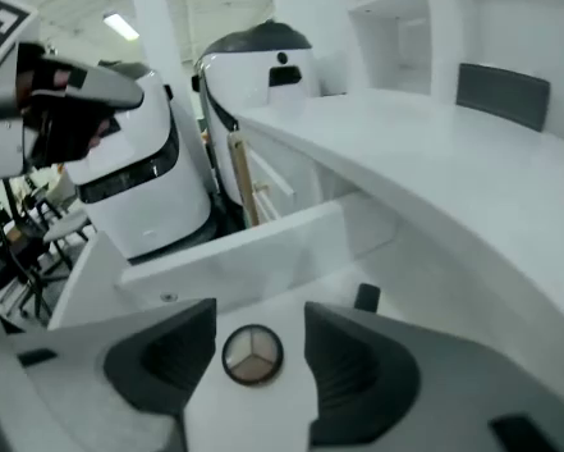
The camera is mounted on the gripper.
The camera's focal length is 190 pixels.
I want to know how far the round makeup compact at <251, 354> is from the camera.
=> Maybe 14.2 cm.
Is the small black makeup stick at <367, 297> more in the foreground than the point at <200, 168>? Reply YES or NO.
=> YES.
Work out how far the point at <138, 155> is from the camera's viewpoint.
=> I'd estimate 61.0 cm.
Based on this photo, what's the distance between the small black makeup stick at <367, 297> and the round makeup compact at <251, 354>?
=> The distance is about 10.4 cm.
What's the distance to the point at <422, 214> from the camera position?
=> I'd say 8.1 cm.
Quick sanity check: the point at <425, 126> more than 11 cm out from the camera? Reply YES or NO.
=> YES.
